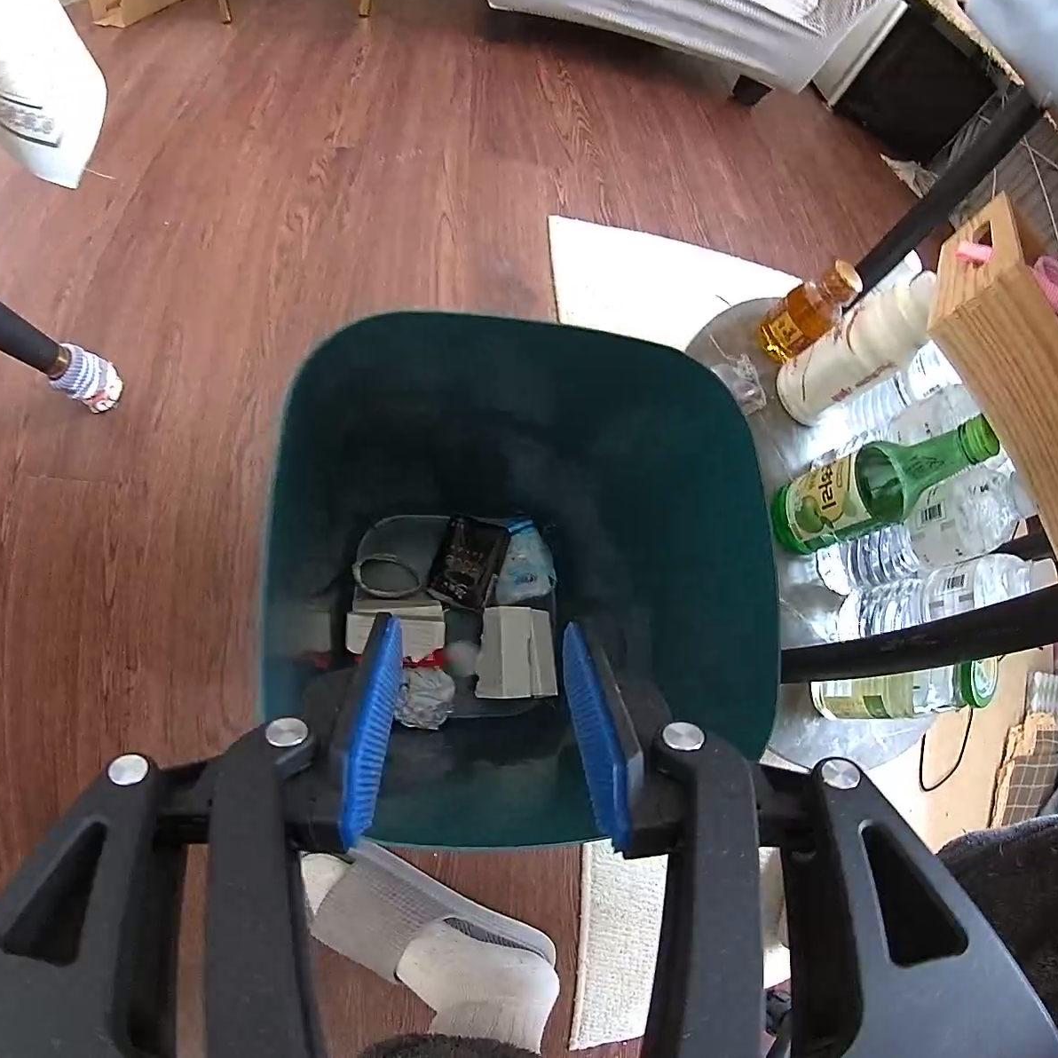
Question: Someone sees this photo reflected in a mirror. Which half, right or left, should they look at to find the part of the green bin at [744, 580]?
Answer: left

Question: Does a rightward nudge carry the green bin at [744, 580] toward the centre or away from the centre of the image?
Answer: away from the centre

